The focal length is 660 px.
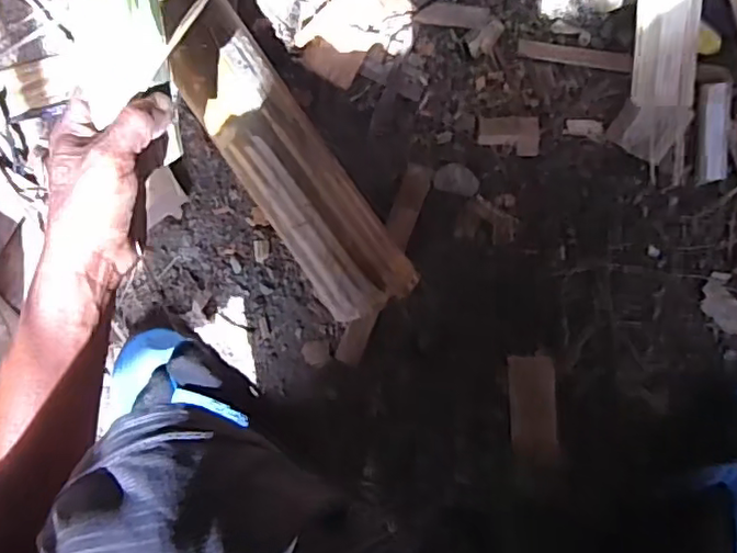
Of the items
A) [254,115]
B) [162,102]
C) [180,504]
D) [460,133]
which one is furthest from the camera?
[460,133]

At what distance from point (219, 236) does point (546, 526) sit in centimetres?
37.3

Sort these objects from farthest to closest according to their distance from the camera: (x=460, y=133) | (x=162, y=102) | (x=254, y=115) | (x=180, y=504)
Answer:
(x=460, y=133), (x=254, y=115), (x=162, y=102), (x=180, y=504)

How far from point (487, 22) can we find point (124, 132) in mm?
324

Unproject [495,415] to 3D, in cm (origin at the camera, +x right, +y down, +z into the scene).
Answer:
(10.4, 11.8, 59.5)

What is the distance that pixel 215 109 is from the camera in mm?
495

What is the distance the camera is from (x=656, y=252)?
58.1 cm

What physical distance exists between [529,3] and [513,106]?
8.4 cm

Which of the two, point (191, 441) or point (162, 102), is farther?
point (162, 102)

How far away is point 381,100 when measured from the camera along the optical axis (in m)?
0.550

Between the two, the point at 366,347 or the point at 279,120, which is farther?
the point at 366,347

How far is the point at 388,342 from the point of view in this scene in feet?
1.949

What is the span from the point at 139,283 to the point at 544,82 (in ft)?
1.308

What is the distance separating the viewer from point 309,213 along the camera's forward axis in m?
0.500

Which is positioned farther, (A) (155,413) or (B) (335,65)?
(B) (335,65)

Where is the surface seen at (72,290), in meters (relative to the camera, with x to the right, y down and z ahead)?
(-0.167, 0.008, 0.352)

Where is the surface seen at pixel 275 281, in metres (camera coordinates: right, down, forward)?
(-0.086, 0.004, 0.593)

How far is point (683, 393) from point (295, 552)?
493 millimetres

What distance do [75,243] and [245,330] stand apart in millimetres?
269

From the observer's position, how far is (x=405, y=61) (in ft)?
1.786

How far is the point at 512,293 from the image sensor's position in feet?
1.892

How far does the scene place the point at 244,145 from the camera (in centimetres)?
49.8

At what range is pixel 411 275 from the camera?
52.1 cm
